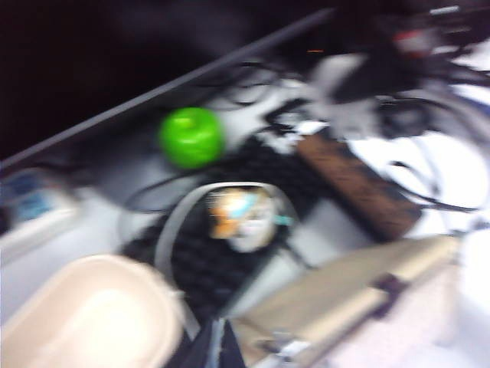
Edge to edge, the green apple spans 83mm.
